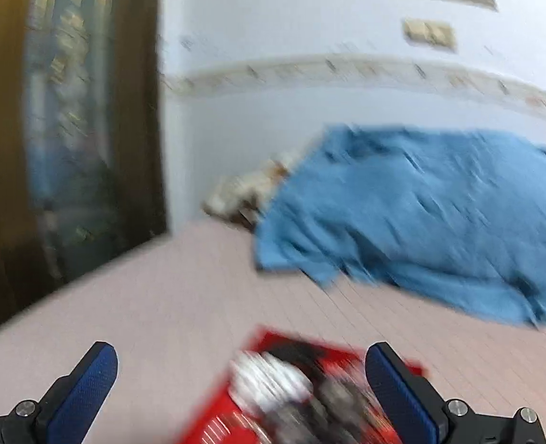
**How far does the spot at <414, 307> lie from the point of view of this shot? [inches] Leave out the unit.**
20.0

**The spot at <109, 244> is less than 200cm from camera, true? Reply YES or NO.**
YES

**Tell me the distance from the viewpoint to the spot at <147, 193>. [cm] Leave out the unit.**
112.0

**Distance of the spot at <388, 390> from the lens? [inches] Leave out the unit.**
3.2

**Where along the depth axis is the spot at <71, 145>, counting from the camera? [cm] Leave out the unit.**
76.9

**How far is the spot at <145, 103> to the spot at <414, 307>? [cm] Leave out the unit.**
113.3

